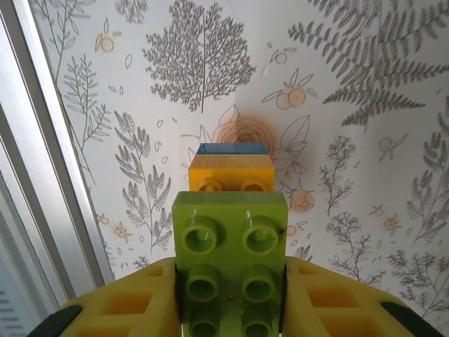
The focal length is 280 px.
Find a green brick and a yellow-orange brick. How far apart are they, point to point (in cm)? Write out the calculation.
Green brick: pixel (230, 239), depth ≈ 8.0 cm
Yellow-orange brick: pixel (230, 172), depth ≈ 10.4 cm
Difference across the image ≈ 1.9 cm
Depth difference = 10.4 - 8.0 = 2.4 cm
Straight-line distance = sqrt(difference across the image^2 + depth difference^2) = sqrt(1.9^2 + 2.4^2) = 3.1 cm
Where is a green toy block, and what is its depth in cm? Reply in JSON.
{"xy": [230, 210], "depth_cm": 7.9}
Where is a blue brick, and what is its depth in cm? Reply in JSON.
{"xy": [231, 148], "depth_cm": 13.1}
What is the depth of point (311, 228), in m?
0.203
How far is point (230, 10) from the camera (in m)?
0.147
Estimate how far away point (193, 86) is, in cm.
16.4
